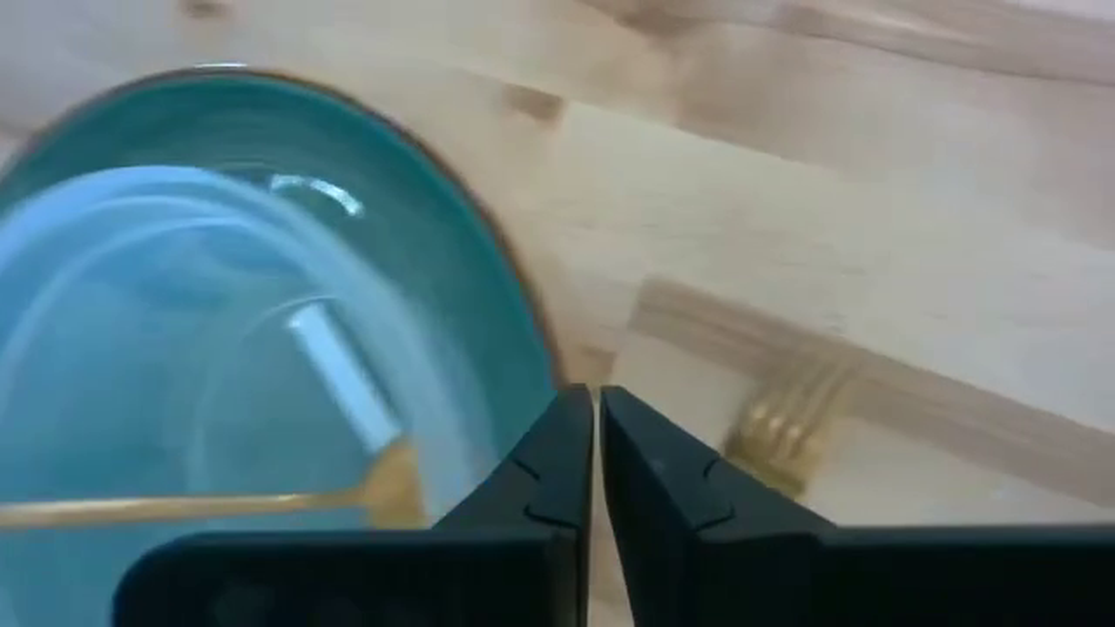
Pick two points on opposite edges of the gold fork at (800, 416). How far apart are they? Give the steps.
Physical size ≈ 2.2 cm
Endpoints: (759, 391), (827, 432)
Apparent size = √((827 − 759)² + (432 − 391)²) = 79 px
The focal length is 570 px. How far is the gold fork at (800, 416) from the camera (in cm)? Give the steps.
Depth = focal length × physical size / apparent size = 570 × 2.2 / 79 = 15.9 cm
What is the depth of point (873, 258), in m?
0.16
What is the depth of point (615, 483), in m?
0.09
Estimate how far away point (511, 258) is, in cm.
18.3
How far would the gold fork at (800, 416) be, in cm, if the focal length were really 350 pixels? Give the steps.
Depth = focal length × physical size / apparent size = 350 × 2.2 / 79 = 9.7 cm
